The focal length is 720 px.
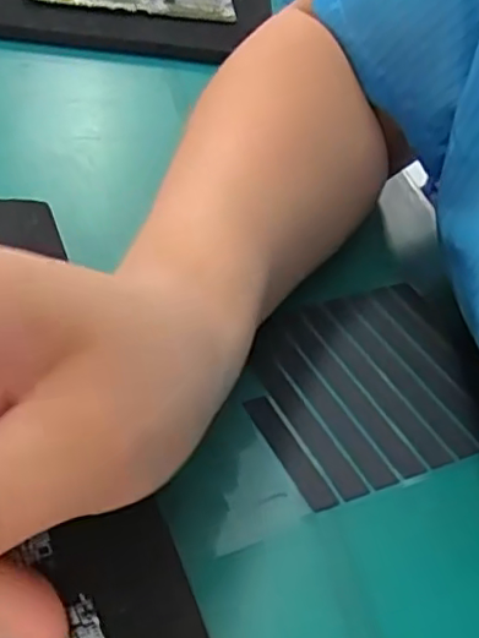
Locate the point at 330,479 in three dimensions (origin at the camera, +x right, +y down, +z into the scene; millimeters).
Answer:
(30, 53, 242)

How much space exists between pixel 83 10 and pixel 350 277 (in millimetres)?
319

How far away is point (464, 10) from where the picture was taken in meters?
0.275

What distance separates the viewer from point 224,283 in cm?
20.5

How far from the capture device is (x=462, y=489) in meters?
0.246

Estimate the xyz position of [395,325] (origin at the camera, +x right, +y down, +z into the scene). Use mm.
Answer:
(65, 3, 311)

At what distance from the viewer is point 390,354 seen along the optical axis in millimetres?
298

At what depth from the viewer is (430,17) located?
283 millimetres

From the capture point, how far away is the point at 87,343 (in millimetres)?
144

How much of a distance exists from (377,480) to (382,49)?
17.5 cm

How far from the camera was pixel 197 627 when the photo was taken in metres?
0.188

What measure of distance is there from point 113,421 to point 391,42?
223 mm

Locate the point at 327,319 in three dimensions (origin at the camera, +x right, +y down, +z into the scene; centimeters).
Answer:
(3.7, 0.0, 31.0)

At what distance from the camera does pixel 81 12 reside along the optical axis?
0.509 metres

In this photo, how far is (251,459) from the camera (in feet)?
0.805

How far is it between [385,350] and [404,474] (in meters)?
0.064

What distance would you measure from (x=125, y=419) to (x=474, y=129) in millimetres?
193
